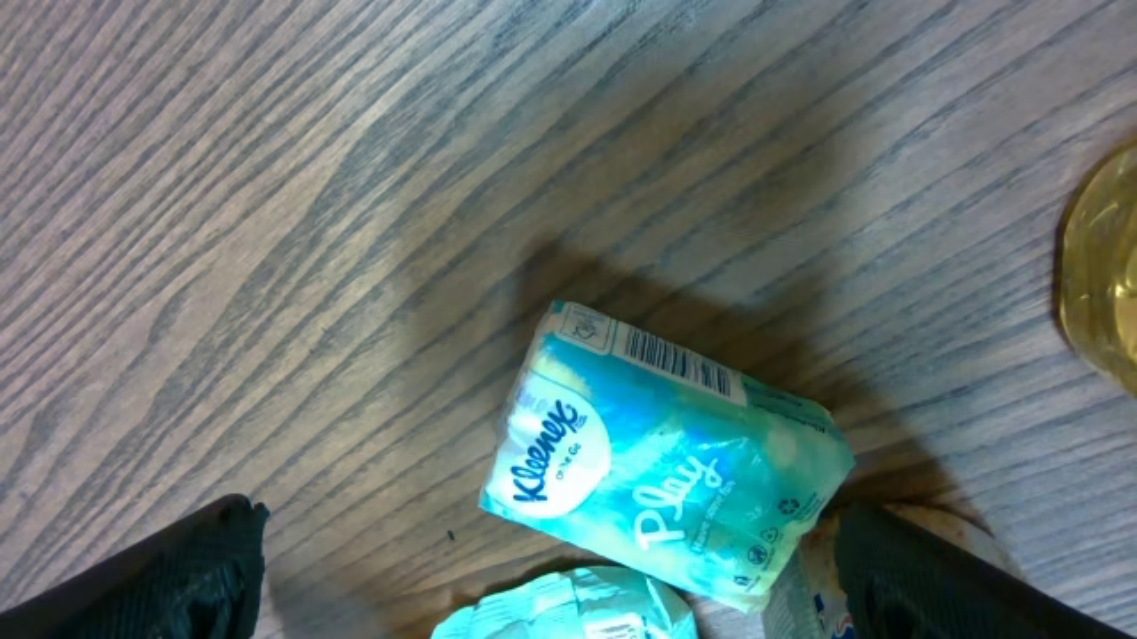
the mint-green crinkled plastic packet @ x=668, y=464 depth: 13 centimeters
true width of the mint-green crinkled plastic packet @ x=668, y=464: 7 centimeters
